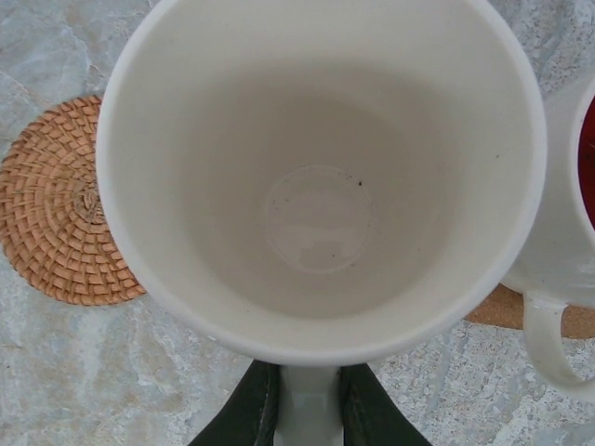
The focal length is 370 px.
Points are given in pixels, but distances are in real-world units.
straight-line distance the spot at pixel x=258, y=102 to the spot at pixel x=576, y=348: 19.0 centimeters.
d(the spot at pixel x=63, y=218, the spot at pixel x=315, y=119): 14.2 centimeters.
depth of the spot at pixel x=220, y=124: 9.7 centimeters.
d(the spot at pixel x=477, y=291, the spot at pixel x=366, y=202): 9.4 centimeters.
